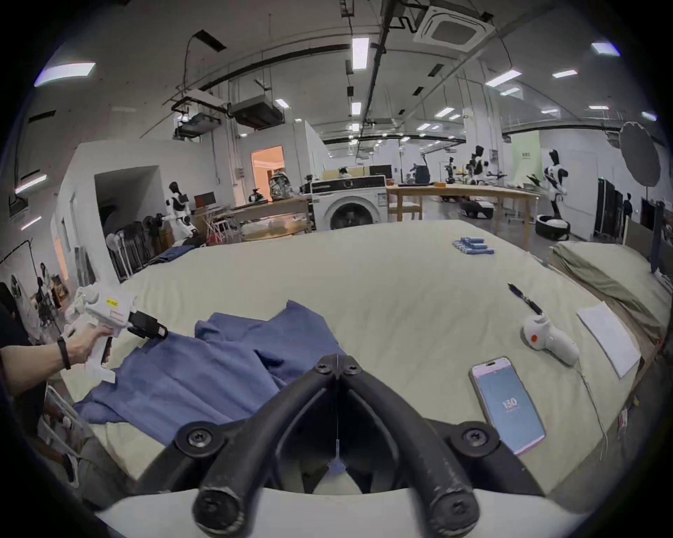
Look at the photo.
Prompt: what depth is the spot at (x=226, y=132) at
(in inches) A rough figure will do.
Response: 186 inches

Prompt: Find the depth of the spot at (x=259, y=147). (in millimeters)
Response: 5582 millimeters

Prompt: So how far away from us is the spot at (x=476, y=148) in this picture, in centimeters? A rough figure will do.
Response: 301 centimeters

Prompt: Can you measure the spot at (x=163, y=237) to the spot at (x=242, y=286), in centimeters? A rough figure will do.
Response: 501 centimeters

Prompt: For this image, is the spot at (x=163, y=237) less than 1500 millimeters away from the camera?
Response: no

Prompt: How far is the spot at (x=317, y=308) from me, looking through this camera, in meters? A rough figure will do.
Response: 0.44 meters

